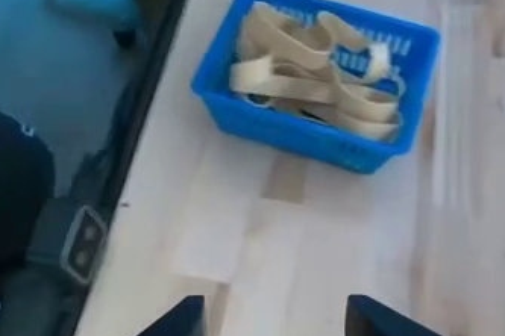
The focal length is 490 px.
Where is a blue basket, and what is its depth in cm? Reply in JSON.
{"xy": [314, 140], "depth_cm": 34.4}
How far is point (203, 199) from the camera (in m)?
0.369
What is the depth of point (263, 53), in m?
0.354
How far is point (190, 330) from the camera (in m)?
0.085
